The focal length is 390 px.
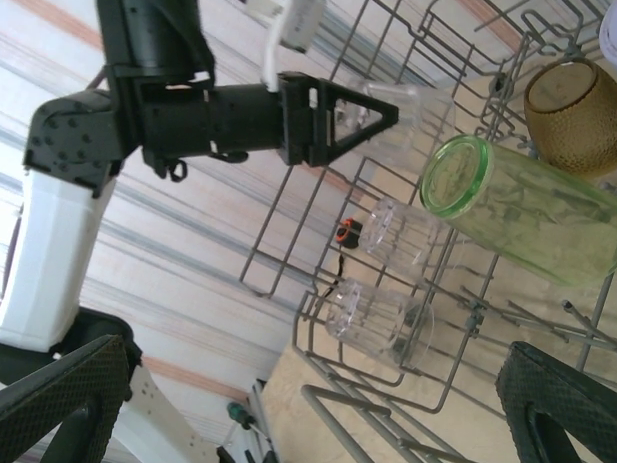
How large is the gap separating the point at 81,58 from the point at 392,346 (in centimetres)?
71.2

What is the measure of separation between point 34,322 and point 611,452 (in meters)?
0.385

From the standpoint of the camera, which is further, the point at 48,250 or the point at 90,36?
the point at 90,36

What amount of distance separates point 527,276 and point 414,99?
21.0cm

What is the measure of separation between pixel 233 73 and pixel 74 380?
0.782 meters

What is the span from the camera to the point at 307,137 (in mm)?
308

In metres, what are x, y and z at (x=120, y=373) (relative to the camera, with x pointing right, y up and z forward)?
(-0.045, -0.034, 0.094)

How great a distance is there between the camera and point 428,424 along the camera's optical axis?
0.417 metres

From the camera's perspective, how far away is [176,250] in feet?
2.610

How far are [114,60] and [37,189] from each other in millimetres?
117

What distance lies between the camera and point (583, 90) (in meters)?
0.272

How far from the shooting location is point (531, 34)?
460mm

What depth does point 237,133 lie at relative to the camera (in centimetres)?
31.7

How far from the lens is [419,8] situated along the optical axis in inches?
24.60

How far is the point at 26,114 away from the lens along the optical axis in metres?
0.684

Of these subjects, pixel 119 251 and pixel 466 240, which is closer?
pixel 466 240

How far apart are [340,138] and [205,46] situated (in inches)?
5.03

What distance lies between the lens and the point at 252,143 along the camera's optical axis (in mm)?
326

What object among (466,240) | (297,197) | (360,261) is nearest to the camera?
(466,240)

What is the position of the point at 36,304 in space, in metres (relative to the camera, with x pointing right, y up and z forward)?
(-0.225, -0.060, 0.324)

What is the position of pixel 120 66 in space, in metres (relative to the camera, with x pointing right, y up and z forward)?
(-0.138, 0.121, 0.285)

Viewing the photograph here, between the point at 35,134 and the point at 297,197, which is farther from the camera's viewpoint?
the point at 297,197

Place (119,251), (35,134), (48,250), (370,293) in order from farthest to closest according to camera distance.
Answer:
(119,251) > (370,293) > (48,250) > (35,134)
